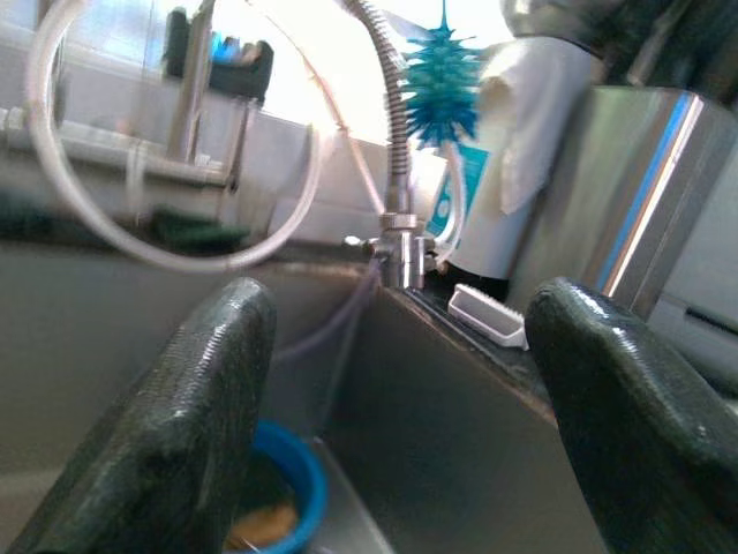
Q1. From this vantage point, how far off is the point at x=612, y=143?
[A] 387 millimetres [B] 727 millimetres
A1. [A]

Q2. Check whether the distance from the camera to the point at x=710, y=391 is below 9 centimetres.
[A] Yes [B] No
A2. [A]

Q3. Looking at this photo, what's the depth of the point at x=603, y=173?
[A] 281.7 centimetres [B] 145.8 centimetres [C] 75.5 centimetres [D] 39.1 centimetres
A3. [D]

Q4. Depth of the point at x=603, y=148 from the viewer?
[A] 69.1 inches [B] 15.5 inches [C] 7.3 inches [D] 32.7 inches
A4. [B]

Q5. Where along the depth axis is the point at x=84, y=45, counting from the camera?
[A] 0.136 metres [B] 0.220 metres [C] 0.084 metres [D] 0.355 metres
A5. [D]

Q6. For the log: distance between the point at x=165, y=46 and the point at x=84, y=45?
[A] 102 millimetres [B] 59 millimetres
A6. [B]

